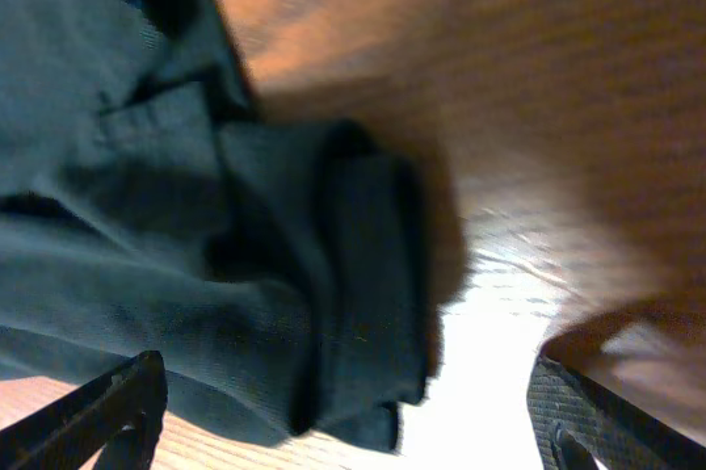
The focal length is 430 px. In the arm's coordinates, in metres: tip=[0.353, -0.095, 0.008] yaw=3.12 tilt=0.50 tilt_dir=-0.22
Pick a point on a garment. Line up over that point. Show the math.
Garment: pixel (181, 229)
Where the gripper would land: (380, 347)
Error right in the image ~ -0.059 m
Error up in the image ~ 0.024 m
Image right, in the arm's axes = (cos(yaw), sin(yaw)) = (cos(3.12), sin(3.12)) = (-1.000, 0.022)
Image up, in the arm's axes = (-sin(yaw), cos(yaw)) = (-0.022, -1.000)
Move = error right * image right + error up * image up = -0.059 * (-1.000, 0.022) + 0.024 * (-0.022, -1.000) = (0.058, -0.025) m
New position = tip + move = (0.353, -0.095) + (0.058, -0.025) = (0.411, -0.120) m
Distance to move = sqrt(0.058**2 + (-0.025)**2) = 0.063 m
Lined up already (within 0.02 m)? 0.063 >= 0.02, so no
